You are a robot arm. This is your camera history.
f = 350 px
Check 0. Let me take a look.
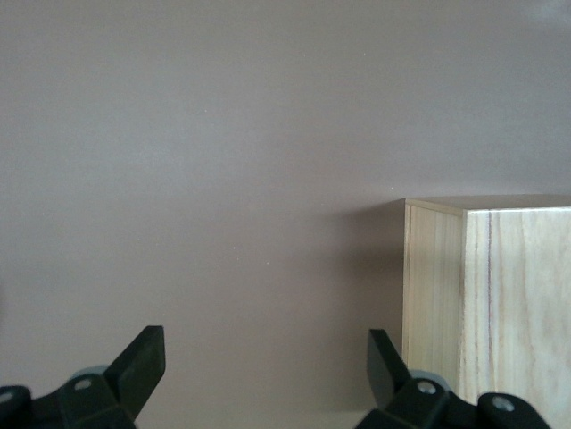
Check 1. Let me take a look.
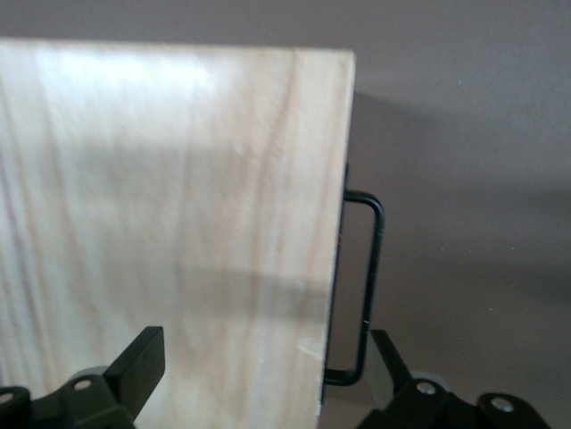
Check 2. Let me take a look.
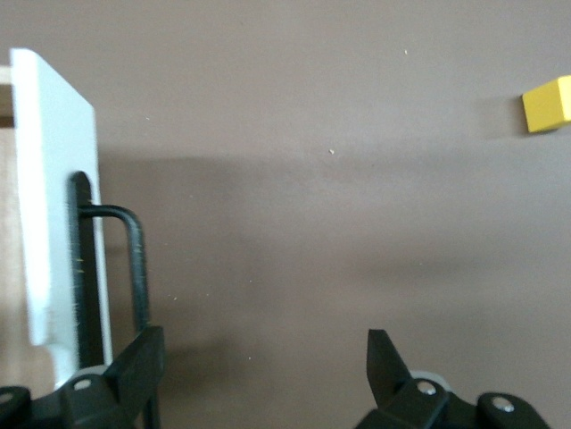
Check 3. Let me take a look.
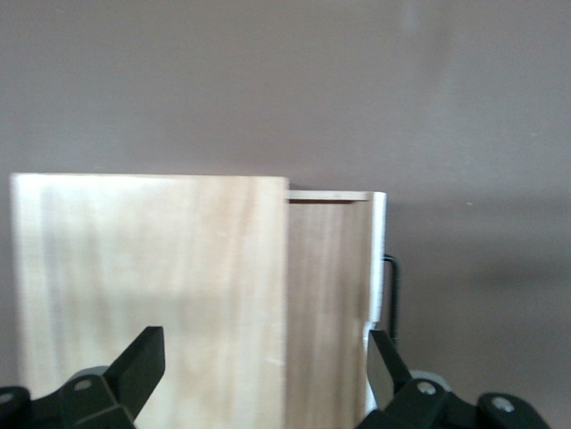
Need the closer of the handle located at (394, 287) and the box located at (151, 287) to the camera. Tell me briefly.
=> The box is nearer the lens.
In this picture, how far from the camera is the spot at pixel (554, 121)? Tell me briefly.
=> Close to 55.8 cm.
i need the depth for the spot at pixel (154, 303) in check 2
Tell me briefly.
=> 34.6 cm.
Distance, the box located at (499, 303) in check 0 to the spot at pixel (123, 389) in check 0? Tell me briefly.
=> Roughly 44.2 cm.
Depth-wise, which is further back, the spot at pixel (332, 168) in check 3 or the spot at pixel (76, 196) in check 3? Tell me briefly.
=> The spot at pixel (332, 168) in check 3, it's more distant.
